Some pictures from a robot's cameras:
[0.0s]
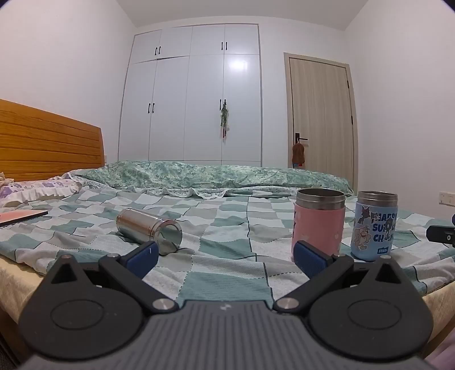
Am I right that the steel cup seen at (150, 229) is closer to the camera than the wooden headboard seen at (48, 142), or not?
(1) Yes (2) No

(1)

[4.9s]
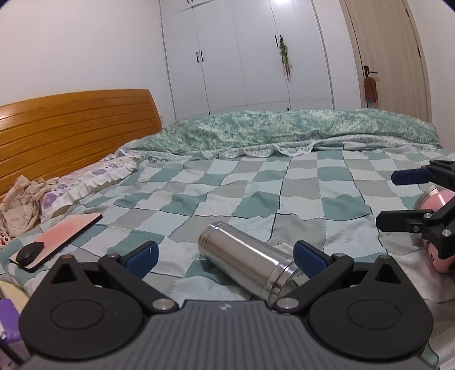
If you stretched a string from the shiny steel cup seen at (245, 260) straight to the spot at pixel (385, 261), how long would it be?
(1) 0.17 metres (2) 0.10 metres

(1)

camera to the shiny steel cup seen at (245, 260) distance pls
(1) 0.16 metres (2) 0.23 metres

(2)

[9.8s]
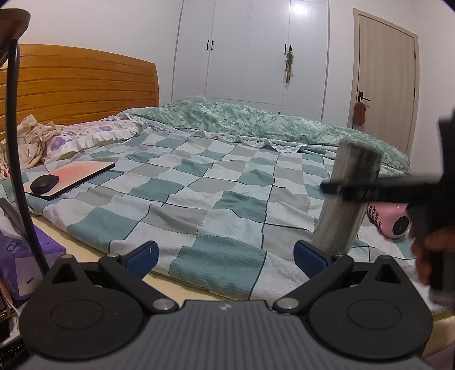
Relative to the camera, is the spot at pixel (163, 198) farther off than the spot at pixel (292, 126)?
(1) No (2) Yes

(1)

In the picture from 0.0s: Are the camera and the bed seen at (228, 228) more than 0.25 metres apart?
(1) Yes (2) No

(1)

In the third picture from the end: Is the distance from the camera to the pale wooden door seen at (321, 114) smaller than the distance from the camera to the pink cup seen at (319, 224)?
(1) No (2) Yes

(1)

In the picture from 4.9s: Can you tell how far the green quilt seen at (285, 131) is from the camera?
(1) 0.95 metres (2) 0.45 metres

(1)

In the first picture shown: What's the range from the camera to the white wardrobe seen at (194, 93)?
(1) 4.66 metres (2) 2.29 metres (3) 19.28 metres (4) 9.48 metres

(2)

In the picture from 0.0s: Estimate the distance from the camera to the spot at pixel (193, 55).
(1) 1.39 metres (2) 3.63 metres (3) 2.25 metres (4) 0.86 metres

(3)

